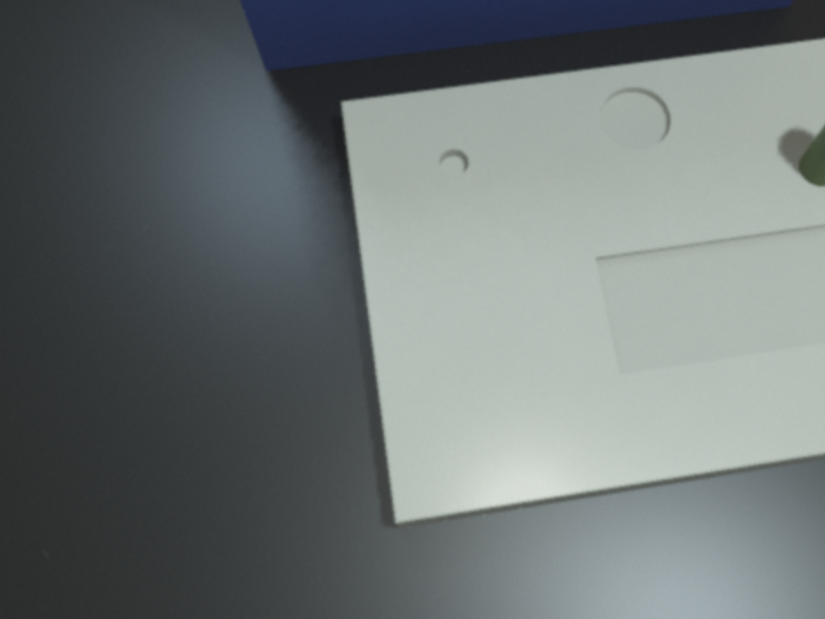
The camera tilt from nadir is 18°.
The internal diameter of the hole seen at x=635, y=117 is 1.0in.
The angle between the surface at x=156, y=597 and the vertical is 90°.
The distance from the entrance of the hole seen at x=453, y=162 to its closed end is 0.2in.
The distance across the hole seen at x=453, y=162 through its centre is 0.4in.
